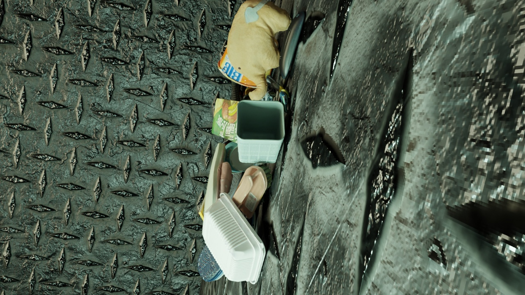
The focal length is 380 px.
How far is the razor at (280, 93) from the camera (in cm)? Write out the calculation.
Edges: (266, 75), (288, 110)
Real span across the line of sight ≈ 8.5 cm
Apparent span = √((288 - 266)² + (110 - 75)²) = 41 px
Distance from the camera = focal length · real span / apparent span = 380 · 8.5 / 41 = 78.8 cm
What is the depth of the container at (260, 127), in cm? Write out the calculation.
Edges: (259, 100), (259, 162)
Real span across the line of sight ≈ 12.4 cm
Apparent span = 162 - 100 = 62 px
Distance from the camera = focal length · real span / apparent span = 380 · 12.4 / 62 = 76.0 cm
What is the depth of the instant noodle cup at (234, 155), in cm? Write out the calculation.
Edges: (225, 146), (245, 170)
Real span across the line of sight ≈ 9.3 cm
Apparent span = √((245 - 225)² + (170 - 146)²) = 31 px
Distance from the camera = focal length · real span / apparent span = 380 · 9.3 / 31 = 114.0 cm
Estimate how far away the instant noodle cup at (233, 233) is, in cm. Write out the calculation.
Edges: (207, 209), (257, 280)
Real span across the line of sight ≈ 18.3 cm
Apparent span = √((257 - 207)² + (280 - 209)²) = 87 px
Distance from the camera = focal length · real span / apparent span = 380 · 18.3 / 87 = 79.9 cm
